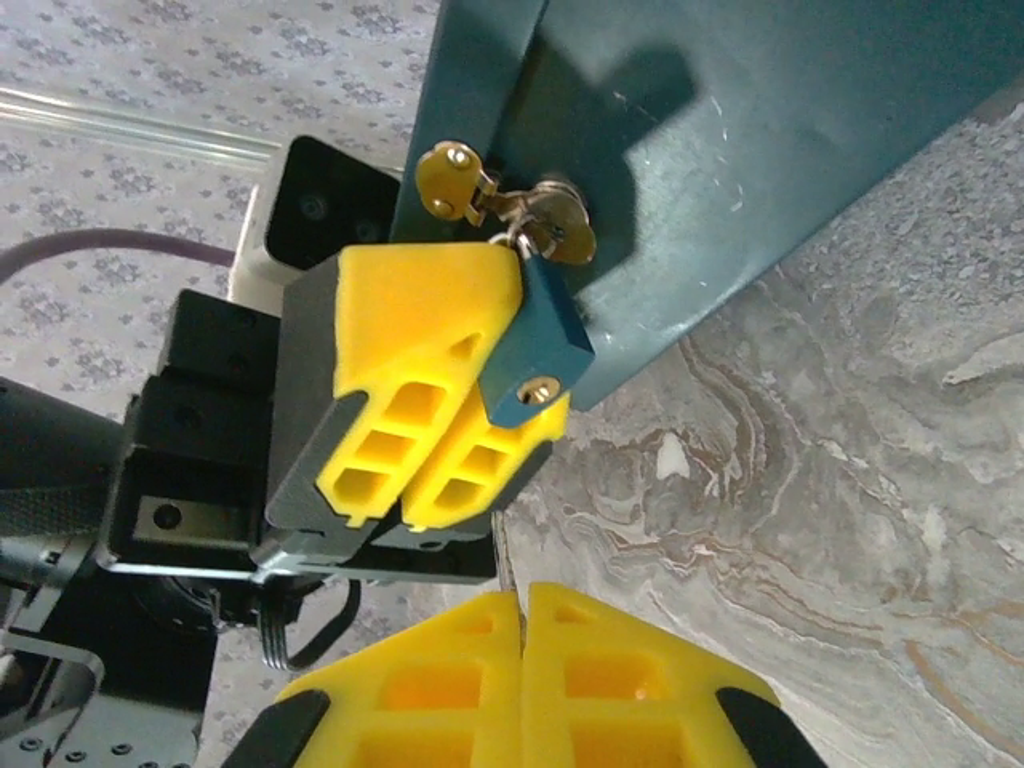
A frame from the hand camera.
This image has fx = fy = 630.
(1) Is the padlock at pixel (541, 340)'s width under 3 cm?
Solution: Yep
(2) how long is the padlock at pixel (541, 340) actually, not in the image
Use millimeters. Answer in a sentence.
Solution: Based on the photo, the length of the padlock at pixel (541, 340) is estimated at 29 mm.
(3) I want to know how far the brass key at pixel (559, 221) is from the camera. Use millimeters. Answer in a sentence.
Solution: In camera coordinates, the brass key at pixel (559, 221) has a depth of 125 mm.
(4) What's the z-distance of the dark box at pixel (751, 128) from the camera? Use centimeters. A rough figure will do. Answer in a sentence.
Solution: Seen from the camera, the dark box at pixel (751, 128) lies at a depth of 10 cm.
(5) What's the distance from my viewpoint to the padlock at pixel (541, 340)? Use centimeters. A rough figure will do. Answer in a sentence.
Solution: The padlock at pixel (541, 340) has a depth from the camera of 11 cm.
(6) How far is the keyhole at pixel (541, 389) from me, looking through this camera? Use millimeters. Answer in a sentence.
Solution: Seen from the camera, the keyhole at pixel (541, 389) lies at a depth of 117 mm.
